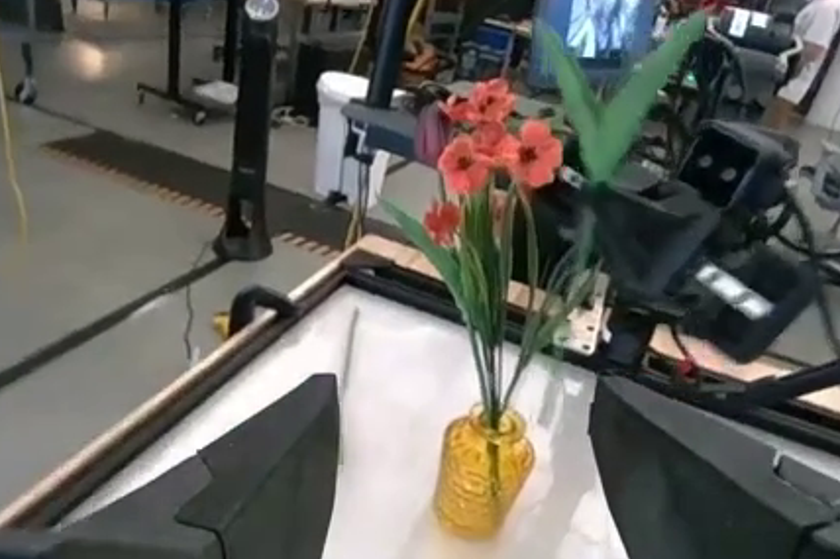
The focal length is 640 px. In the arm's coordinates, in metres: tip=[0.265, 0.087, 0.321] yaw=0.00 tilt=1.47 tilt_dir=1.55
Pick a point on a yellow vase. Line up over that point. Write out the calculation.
Yellow vase: pixel (487, 471)
Spot straight below the gripper: below the image
Gap right in the image ≈ 0.096 m
Gap up in the image ≈ 0.286 m
Image right, in the arm's axes = (cos(yaw), sin(yaw)) = (cos(0.00), sin(0.00)) = (1.000, 0.000)
Image up, in the arm's axes = (-sin(yaw), cos(yaw)) = (0.000, 1.000)
Move = gap right * image right + gap up * image up = 0.096 * (1.000, 0.000) + 0.286 * (0.000, 1.000) = (0.096, 0.286) m
New position = tip + move = (0.265, 0.087) + (0.096, 0.286) = (0.361, 0.373) m
Length of the move = sqrt(0.096^2 + 0.286^2) = 0.302 m
Lined up to begin with (within 0.02 m)? 0.302 >= 0.02, so no
